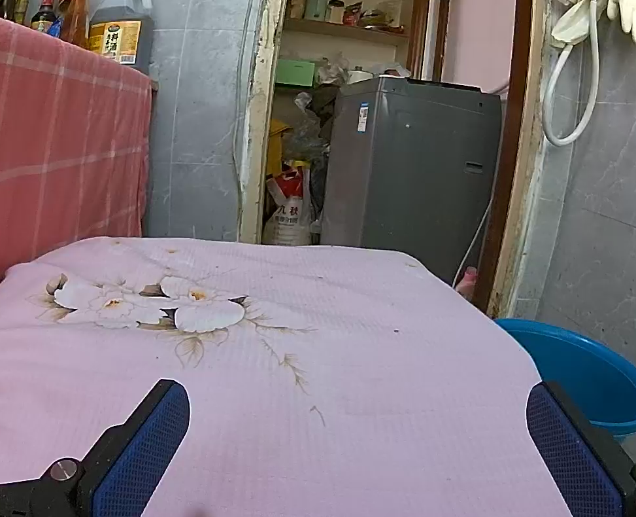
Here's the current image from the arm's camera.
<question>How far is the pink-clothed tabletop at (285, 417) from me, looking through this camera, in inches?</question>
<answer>7.4 in</answer>
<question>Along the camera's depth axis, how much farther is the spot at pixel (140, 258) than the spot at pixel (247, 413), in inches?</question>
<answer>7.4 in</answer>
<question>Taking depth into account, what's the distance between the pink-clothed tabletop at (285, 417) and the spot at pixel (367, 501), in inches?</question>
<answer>2.5 in</answer>
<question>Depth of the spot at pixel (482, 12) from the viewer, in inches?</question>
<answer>55.4 in</answer>
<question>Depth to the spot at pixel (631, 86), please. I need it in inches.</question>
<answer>26.6 in</answer>
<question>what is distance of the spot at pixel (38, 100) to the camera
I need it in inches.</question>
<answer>12.2 in</answer>
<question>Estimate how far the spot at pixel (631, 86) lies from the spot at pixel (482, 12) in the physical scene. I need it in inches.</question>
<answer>38.7 in</answer>
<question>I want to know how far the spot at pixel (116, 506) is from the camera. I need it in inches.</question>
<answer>2.6 in</answer>
